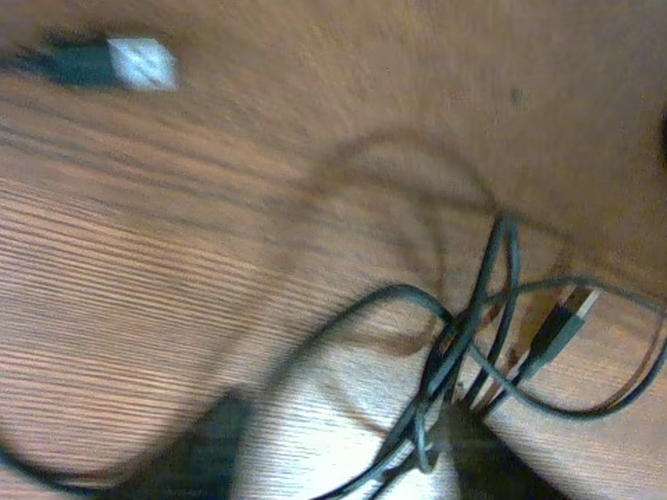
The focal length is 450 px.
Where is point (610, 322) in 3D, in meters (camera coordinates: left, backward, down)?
(-0.141, -0.221, 0.037)

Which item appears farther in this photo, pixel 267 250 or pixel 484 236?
pixel 484 236

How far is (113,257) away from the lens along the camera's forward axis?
145 millimetres

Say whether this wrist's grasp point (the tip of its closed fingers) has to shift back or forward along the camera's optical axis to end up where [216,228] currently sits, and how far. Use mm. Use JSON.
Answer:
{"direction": "forward", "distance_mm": 58}

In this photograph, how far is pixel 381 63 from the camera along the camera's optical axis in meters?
0.159

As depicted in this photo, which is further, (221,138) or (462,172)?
(462,172)

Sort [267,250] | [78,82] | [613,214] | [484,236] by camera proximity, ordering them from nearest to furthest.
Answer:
[78,82] → [267,250] → [484,236] → [613,214]

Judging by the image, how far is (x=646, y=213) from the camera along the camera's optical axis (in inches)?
8.43

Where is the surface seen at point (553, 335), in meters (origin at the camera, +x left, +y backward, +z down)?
(-0.102, -0.203, 0.040)

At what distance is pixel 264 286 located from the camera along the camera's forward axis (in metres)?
0.162

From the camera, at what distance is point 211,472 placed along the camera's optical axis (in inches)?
2.55

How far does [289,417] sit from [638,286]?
18.5cm

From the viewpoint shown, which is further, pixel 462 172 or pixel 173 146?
pixel 462 172

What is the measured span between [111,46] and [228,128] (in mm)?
39

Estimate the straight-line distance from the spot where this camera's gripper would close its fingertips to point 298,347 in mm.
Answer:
78

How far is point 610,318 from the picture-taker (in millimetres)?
221

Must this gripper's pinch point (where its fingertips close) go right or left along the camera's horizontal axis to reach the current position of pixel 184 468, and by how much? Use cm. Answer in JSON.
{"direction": "left", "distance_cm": 2.3}

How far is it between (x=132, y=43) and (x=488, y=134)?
12.9 centimetres

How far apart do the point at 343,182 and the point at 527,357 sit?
0.124 m

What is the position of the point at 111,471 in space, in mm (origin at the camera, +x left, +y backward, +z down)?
(77, -159, 77)

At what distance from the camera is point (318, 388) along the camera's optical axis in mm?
177

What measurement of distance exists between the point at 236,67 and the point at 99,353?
0.103m

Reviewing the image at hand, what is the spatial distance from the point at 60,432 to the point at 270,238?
0.094 metres

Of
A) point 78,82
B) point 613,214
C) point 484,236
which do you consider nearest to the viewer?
point 78,82

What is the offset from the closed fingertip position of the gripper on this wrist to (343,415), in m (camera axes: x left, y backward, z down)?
(-0.001, -0.088, 0.034)

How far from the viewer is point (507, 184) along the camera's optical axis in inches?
7.30

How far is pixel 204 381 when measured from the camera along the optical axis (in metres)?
0.163
